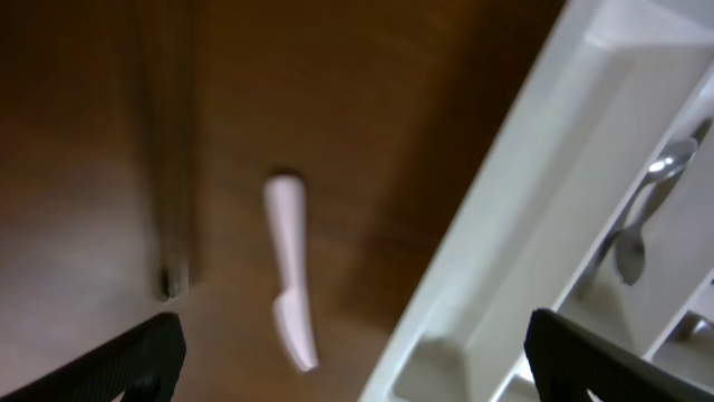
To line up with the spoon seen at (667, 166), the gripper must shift right.
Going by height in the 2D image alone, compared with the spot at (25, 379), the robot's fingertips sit higher.
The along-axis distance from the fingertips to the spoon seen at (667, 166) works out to 7.0 inches.
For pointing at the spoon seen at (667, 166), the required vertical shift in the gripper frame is down.
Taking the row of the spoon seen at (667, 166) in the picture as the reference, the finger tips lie below it.
